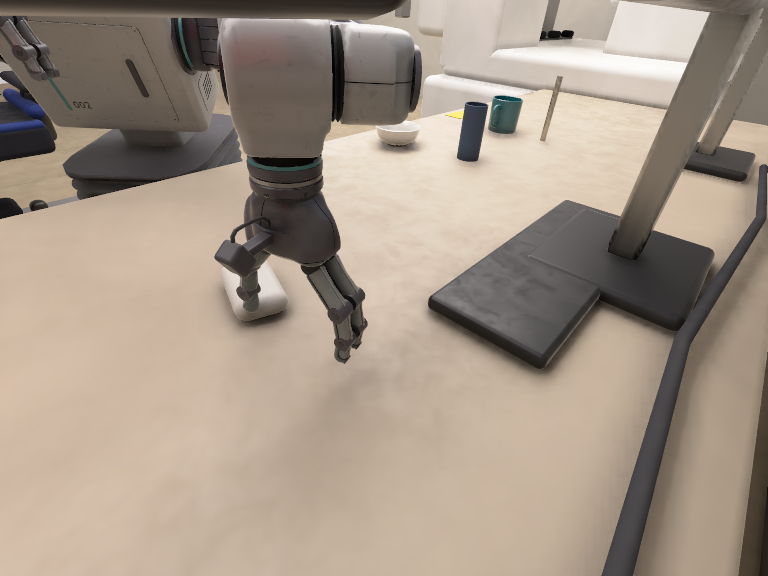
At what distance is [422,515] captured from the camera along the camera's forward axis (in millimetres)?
308

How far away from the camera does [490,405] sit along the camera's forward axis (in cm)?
39.6

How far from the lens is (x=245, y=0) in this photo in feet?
0.24

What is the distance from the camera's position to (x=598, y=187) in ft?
2.97

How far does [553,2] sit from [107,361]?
3.71 metres

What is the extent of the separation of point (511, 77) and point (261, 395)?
2.20m

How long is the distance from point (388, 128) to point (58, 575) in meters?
1.10

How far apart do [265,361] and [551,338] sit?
1.048ft

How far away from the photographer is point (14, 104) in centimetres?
167.8

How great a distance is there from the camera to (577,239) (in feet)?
2.10

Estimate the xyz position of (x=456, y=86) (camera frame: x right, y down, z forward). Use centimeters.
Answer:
(40.4, -112.3, 220.6)

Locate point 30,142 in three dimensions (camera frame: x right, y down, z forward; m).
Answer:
(-1.400, -0.576, 1.567)

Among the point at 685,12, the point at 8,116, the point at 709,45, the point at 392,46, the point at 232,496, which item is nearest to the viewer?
the point at 392,46

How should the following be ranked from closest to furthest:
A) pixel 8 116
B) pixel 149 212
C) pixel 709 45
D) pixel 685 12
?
pixel 709 45
pixel 149 212
pixel 8 116
pixel 685 12

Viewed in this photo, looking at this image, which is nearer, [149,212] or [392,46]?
[392,46]

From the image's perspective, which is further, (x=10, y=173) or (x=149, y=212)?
(x=10, y=173)

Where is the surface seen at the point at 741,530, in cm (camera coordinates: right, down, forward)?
(28.3, 19.2, 31.4)

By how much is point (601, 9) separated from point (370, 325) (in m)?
4.65

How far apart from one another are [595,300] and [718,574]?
0.31m

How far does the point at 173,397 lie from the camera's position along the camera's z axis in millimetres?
385

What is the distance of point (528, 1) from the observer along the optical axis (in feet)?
6.91

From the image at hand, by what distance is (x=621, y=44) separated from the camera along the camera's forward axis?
2137 millimetres

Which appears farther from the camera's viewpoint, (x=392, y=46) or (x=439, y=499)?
(x=439, y=499)
